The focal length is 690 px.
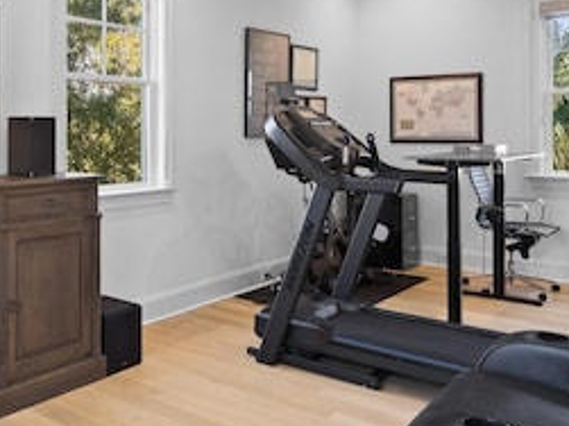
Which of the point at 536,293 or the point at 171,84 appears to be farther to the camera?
the point at 536,293

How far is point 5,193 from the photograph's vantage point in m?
2.79

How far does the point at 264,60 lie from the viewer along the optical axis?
5303mm

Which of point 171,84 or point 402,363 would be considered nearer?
point 402,363

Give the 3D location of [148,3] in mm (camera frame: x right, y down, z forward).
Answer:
(-870, -1353, 4303)

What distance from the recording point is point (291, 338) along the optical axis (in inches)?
149

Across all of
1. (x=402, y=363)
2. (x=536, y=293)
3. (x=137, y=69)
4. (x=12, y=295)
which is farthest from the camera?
(x=536, y=293)

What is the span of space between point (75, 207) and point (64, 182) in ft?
0.54

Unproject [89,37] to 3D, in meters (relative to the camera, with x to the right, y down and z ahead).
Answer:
(-1.14, -1.03, 3.88)

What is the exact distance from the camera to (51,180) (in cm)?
301

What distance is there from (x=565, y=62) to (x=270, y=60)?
7.80 feet

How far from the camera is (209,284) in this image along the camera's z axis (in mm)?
4900

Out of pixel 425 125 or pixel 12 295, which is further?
pixel 425 125

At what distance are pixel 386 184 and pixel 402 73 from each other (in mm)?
3049

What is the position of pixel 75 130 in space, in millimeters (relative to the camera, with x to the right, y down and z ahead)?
(-1208, -477, 3864)

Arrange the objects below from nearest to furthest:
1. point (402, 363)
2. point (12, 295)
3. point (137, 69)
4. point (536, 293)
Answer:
point (12, 295), point (402, 363), point (137, 69), point (536, 293)

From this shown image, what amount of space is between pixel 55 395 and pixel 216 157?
89.0 inches

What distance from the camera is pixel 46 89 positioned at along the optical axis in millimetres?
3492

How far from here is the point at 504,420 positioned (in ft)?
6.54

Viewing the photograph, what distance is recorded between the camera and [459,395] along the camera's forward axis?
2181mm

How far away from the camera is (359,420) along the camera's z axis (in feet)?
10.5

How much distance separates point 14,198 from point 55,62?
102 centimetres

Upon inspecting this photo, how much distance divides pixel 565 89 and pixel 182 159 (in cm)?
326
